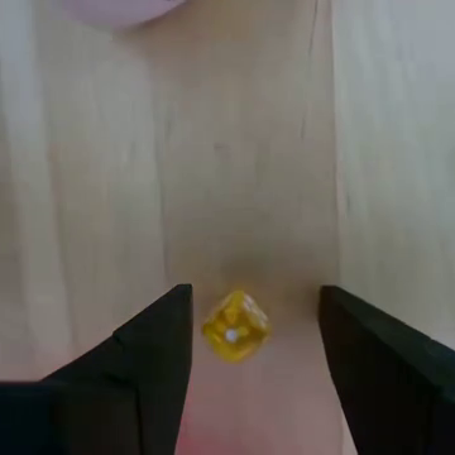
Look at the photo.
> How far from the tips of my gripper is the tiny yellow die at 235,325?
The fingertips are 9 millimeters from the tiny yellow die at 235,325.
